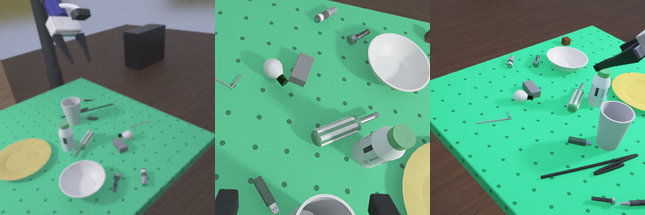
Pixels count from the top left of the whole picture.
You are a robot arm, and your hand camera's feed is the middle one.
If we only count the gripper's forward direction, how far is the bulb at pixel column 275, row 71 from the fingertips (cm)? 27.6cm.
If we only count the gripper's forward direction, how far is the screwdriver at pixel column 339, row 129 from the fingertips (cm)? 23.4cm.
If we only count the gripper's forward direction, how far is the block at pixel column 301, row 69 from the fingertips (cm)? 29.5cm.
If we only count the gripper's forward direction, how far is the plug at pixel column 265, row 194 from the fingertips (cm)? 16.7cm.
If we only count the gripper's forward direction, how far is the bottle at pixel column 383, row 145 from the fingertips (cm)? 18.0cm.
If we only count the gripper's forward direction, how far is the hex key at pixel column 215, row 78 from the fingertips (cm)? 27.1cm.
